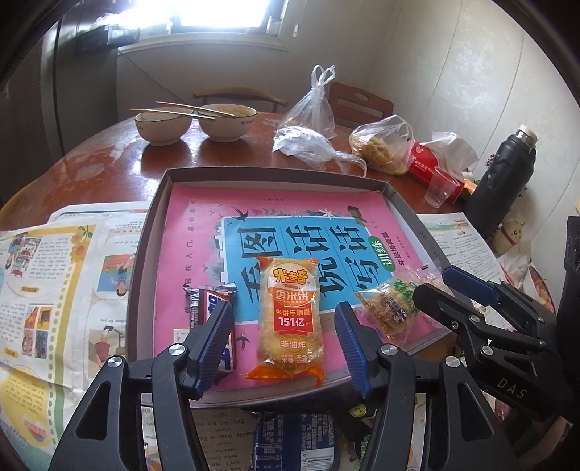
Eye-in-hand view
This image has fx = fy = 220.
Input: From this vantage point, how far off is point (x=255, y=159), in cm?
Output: 35.3 cm
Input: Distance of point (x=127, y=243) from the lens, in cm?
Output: 18.5 cm
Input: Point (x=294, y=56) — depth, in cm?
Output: 88.5 cm
